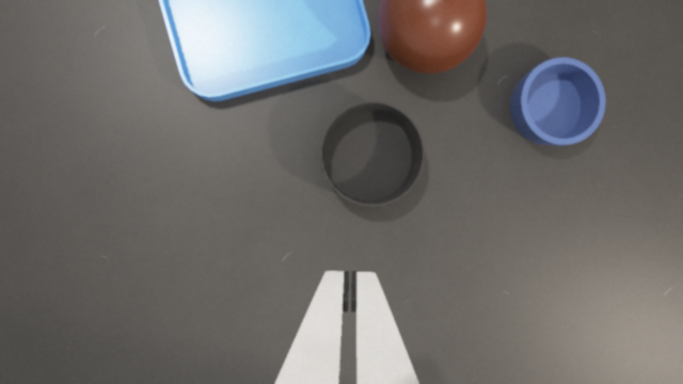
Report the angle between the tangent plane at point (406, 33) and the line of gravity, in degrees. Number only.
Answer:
39
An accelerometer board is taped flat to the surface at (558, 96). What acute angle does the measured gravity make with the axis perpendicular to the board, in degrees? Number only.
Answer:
0
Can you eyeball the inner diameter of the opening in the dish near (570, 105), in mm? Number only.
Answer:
49
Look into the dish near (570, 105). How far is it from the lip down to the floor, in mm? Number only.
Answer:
20
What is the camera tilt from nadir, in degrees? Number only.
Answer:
4
